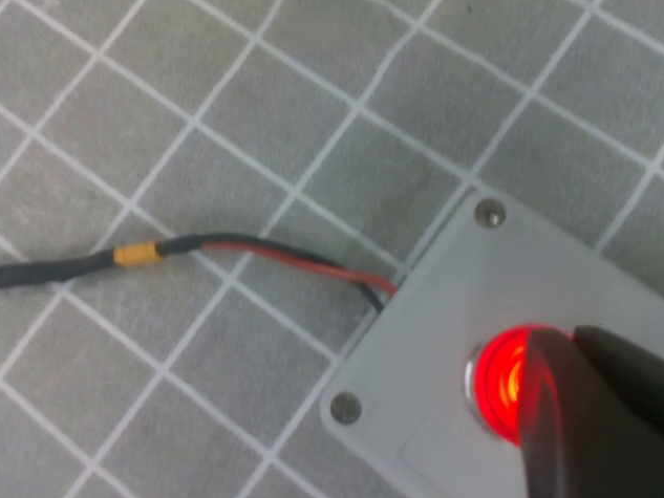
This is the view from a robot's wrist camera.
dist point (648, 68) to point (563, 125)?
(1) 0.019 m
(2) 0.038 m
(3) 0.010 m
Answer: 2
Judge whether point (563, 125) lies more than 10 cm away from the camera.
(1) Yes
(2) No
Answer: 1
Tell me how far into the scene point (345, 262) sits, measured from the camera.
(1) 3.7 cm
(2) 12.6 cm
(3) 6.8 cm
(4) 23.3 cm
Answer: 4
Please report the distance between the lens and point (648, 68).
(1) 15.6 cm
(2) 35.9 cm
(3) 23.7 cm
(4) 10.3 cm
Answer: 3
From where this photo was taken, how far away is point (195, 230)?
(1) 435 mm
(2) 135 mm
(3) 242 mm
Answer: 3
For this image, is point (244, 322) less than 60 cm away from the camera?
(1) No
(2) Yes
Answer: 2
